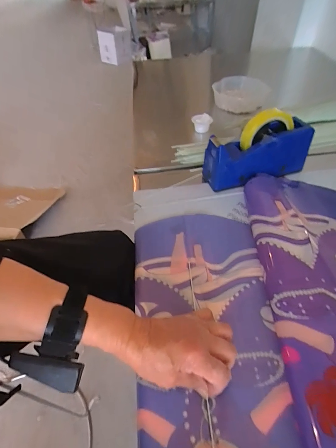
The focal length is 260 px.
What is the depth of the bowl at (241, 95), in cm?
77.2
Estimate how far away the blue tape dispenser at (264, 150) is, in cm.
50.6
